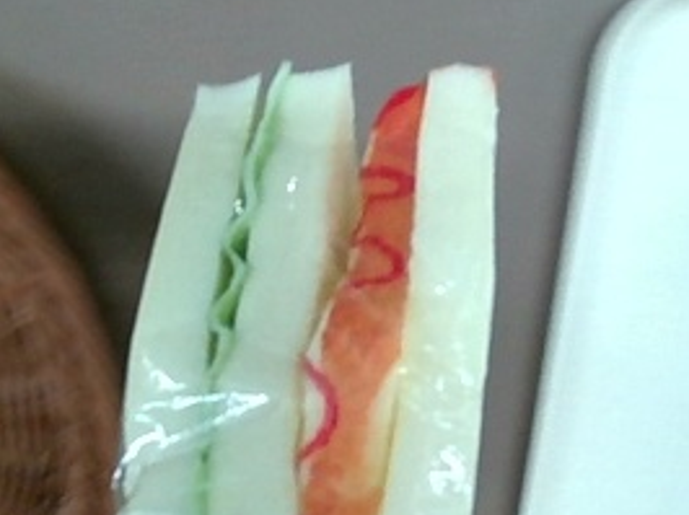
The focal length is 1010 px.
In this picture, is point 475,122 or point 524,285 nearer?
point 475,122

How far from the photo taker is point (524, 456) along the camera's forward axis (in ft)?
1.205

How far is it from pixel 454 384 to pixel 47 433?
0.291m

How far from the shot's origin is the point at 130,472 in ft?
0.404

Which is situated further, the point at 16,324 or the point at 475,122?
the point at 16,324

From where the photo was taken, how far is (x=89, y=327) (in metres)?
0.322

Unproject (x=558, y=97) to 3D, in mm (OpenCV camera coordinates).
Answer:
(73, -54, 339)

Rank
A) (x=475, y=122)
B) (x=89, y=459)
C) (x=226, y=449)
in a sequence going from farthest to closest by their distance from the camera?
(x=89, y=459) → (x=475, y=122) → (x=226, y=449)

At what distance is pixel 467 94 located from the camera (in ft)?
0.475

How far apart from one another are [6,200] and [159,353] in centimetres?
20.6

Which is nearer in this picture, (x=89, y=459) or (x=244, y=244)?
(x=244, y=244)

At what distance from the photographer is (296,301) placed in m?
0.128

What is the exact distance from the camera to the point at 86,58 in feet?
1.184

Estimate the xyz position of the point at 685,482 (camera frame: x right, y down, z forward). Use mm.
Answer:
(125, 83, 358)

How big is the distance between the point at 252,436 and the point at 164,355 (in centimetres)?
1.6

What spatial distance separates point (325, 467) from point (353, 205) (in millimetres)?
38

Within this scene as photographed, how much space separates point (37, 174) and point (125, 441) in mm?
265

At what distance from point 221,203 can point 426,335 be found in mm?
35

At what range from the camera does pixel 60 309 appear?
320 mm

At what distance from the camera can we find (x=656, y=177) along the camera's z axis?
0.338 metres

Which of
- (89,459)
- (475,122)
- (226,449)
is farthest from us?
(89,459)

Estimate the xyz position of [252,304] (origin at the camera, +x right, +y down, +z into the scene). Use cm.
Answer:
(-1.1, 0.6, 12.8)

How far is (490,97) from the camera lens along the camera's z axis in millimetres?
145
